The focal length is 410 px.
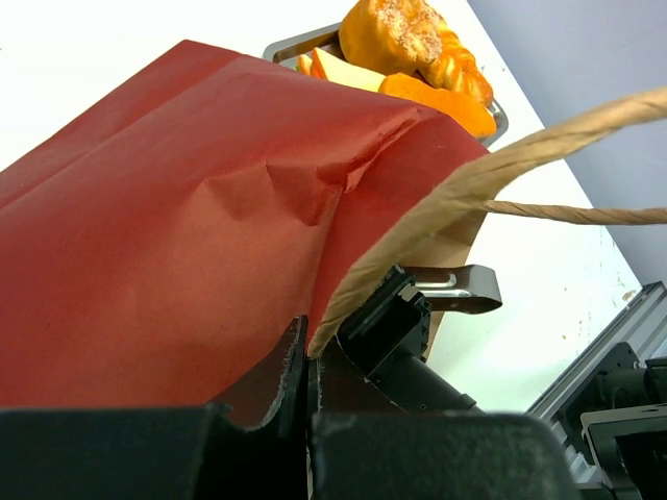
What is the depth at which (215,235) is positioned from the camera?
0.178 meters

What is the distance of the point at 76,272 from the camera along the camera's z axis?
0.174m

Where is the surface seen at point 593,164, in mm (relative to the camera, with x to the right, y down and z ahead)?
(450, -159, 715)

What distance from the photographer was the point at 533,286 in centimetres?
54.7

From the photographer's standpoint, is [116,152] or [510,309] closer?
[116,152]

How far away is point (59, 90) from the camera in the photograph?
0.347 m

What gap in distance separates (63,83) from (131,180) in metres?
0.232

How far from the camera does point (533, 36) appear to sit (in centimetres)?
72.5

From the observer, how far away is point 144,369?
159 millimetres

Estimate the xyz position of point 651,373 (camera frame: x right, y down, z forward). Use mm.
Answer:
(355, 137, 458)

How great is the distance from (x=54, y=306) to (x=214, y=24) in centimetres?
40.0

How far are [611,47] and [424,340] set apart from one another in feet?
2.289

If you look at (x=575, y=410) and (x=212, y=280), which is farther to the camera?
(x=575, y=410)

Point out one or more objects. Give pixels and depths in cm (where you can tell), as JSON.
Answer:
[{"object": "string handle", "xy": [490, 172]}, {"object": "paper bag", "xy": [189, 240], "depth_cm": 17.6}]

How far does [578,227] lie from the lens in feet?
2.140

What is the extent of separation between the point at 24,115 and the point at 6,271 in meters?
0.219

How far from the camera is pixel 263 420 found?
0.065 m

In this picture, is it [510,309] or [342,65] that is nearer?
[342,65]
